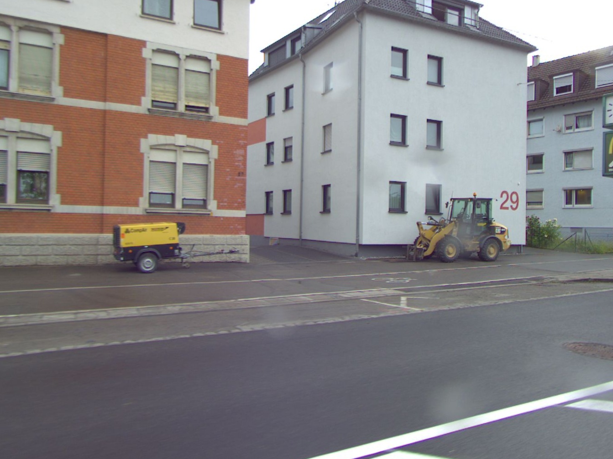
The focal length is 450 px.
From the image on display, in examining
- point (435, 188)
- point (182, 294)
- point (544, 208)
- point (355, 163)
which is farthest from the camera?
point (544, 208)

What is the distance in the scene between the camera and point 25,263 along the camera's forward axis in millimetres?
12933

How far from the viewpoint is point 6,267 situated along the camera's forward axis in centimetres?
1263

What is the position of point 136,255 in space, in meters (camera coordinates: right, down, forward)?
(-4.79, 0.72, 12.47)

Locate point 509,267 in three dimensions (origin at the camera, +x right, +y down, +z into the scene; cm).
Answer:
(697, 126, 1587)

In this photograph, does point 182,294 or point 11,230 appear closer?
point 182,294

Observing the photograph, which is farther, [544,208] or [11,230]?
[544,208]

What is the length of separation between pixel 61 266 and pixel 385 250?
41.8 feet

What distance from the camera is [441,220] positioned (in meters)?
19.1

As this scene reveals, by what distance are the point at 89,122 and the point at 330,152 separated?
35.6 feet

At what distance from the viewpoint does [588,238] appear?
90.9 feet

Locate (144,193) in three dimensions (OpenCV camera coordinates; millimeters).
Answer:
(-5345, -1150, 14502)

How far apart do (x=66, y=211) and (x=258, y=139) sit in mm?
15237

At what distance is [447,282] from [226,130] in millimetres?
8844

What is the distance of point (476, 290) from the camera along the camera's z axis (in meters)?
11.0

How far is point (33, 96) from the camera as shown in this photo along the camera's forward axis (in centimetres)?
1297

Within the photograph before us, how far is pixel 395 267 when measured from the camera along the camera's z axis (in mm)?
15618

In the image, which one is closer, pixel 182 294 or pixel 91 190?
pixel 182 294

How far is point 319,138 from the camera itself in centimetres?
2214

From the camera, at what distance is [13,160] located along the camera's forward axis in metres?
12.9

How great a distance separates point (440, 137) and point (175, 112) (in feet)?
39.7

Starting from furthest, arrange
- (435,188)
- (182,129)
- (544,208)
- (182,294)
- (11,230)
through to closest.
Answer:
(544,208), (435,188), (182,129), (11,230), (182,294)

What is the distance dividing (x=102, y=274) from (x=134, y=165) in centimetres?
400
